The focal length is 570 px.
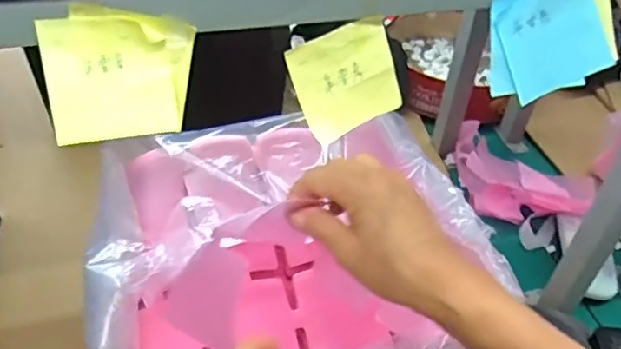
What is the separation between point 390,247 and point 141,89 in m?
0.189

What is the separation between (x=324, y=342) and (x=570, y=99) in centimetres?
74.2

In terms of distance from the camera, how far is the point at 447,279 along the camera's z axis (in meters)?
0.340

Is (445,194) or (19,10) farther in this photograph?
(445,194)

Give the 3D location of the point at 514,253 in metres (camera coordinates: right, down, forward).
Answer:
(0.281, 0.108, 0.788)

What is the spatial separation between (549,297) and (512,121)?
0.364 meters

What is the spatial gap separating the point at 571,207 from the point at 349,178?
0.530 m

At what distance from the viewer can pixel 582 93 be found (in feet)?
3.457

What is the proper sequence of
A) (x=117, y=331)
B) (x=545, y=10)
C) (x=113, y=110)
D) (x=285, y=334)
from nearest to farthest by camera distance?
(x=113, y=110) < (x=545, y=10) < (x=117, y=331) < (x=285, y=334)

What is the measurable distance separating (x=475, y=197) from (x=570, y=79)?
40.8 cm

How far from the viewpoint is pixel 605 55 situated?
1.414 feet

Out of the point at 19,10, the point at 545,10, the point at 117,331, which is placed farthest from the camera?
the point at 117,331

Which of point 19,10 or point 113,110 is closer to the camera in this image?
point 19,10

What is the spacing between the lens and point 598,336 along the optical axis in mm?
651

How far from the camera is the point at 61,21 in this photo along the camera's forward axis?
1.127ft

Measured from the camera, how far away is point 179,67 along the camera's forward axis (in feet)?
1.226

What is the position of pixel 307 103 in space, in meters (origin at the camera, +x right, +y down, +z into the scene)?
(-0.002, -0.050, 0.405)

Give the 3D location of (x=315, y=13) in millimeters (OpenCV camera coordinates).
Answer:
(4, -109, 388)

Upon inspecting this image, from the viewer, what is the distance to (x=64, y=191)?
84.2 centimetres

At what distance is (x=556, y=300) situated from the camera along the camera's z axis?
674 millimetres

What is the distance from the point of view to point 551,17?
41.8 cm

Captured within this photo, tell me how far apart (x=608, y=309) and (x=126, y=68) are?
25.99 inches

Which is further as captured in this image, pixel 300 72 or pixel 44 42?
pixel 300 72
